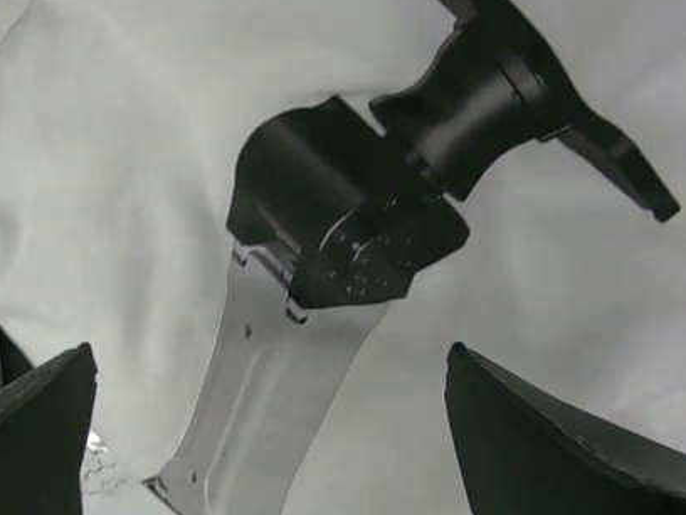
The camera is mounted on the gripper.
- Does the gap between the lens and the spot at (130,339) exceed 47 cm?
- No.
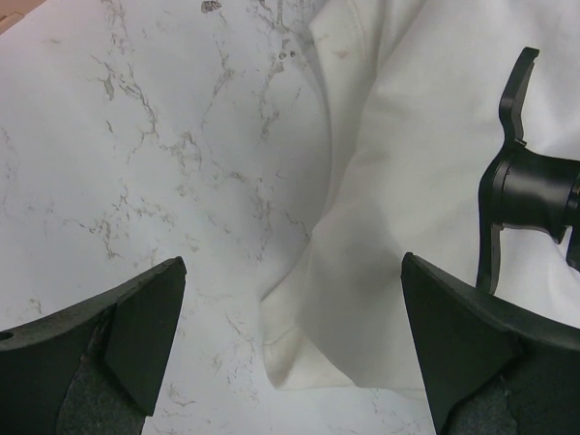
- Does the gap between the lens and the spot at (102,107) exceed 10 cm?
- Yes.
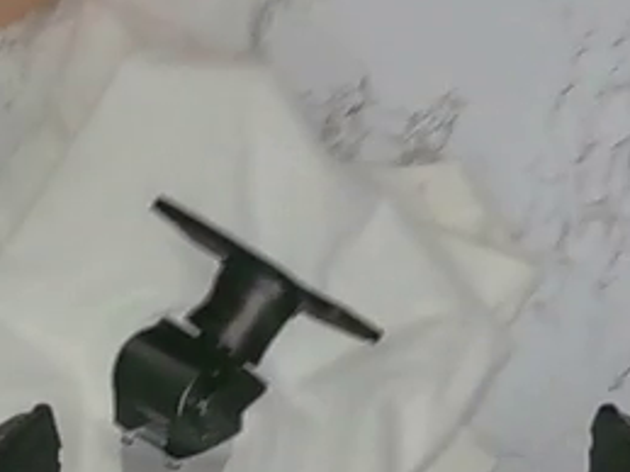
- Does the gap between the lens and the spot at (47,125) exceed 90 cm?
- No.
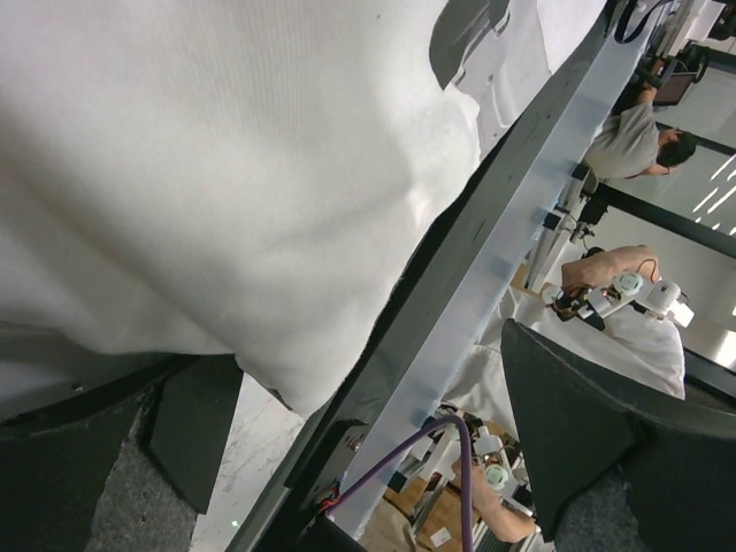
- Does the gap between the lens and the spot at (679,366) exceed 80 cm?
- Yes.
